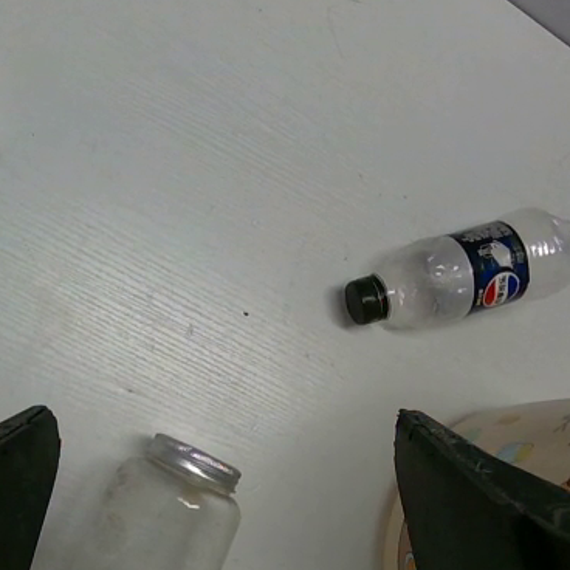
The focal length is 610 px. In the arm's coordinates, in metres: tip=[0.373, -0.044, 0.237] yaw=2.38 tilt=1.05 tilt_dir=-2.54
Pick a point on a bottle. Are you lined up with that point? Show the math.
Bottle: at (448, 278)
Going straight down, the gripper lands at: (110, 429)
Error right in the picture ≈ 0.197 m
Error up in the picture ≈ 0.094 m
Picture right, in the arm's axes = (cos(yaw), sin(yaw)) = (cos(2.38), sin(2.38)) = (-0.724, 0.690)
Picture up, in the arm's axes = (-sin(yaw), cos(yaw)) = (-0.690, -0.724)
Move = error right * picture right + error up * picture up = 0.197 * (-0.724, 0.690) + 0.094 * (-0.690, -0.724) = (-0.207, 0.068) m
Target = tip + move = (0.373, -0.044) + (-0.207, 0.068) = (0.166, 0.024) m
Length of the move = sqrt((-0.207)^2 + 0.068^2) = 0.218 m
Lined up (within 0.02 m)? 0.218 >= 0.02, so no
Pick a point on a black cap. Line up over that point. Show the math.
Black cap: at (366, 293)
Going straight down, the gripper lands at: (110, 429)
Error right in the picture ≈ 0.152 m
Error up in the picture ≈ 0.086 m
Picture right, in the arm's axes = (cos(yaw), sin(yaw)) = (cos(2.38), sin(2.38)) = (-0.724, 0.690)
Picture up, in the arm's axes = (-sin(yaw), cos(yaw)) = (-0.690, -0.724)
Move = error right * picture right + error up * picture up = 0.152 * (-0.724, 0.690) + 0.086 * (-0.690, -0.724) = (-0.169, 0.043) m
Target = tip + move = (0.373, -0.044) + (-0.169, 0.043) = (0.204, -0.001) m
Length of the move = sqrt((-0.169)^2 + 0.043^2) = 0.174 m
Lined up already (within 0.02 m)? 0.174 >= 0.02, so no
